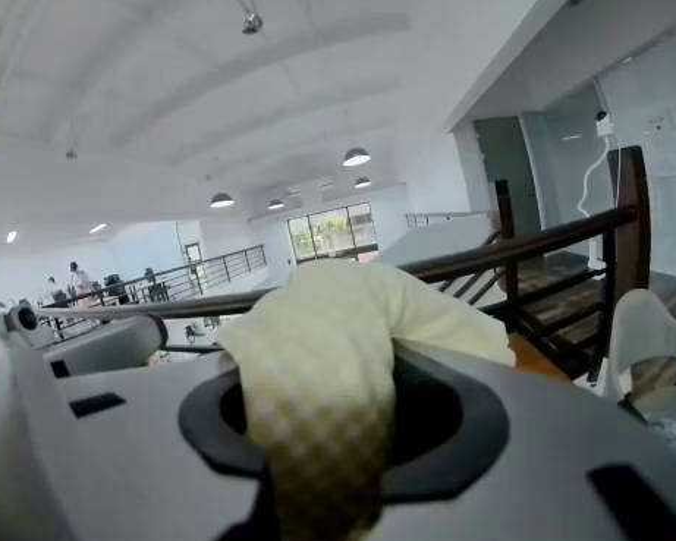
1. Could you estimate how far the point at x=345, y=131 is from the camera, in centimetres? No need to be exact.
476 centimetres
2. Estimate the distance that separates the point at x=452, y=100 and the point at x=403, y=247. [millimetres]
1719 millimetres
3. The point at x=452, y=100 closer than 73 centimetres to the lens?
Nope
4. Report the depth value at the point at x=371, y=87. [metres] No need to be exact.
3.15 metres
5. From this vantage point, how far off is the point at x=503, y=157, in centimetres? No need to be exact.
262 centimetres
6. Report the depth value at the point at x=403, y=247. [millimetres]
2134 millimetres
